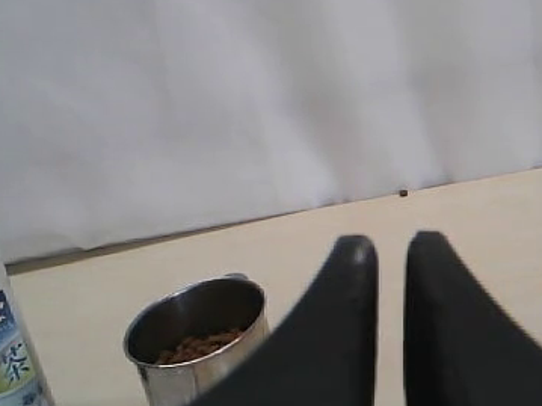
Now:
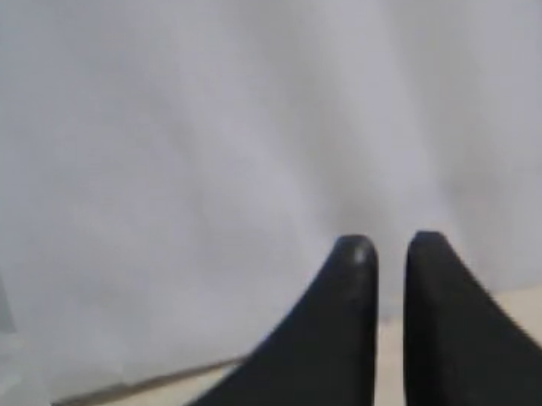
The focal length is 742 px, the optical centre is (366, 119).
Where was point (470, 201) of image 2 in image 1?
[437, 91]
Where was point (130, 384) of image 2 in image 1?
[86, 249]
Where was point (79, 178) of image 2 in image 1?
[34, 39]
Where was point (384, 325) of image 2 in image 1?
[342, 207]
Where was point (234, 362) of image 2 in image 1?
[191, 234]
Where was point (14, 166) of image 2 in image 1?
out of view
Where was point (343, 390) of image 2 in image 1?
on the gripper
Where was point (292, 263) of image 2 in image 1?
[253, 141]
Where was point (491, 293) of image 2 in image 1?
[450, 183]
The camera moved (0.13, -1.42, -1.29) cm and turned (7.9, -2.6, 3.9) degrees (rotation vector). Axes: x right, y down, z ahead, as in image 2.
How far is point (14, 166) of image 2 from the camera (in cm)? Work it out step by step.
In image 1: out of view, so can't triangulate
Depth ≈ 68.7 cm
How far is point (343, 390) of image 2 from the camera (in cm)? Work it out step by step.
In image 1: it moves with the camera, so can't triangulate
Depth ≈ 7.1 cm
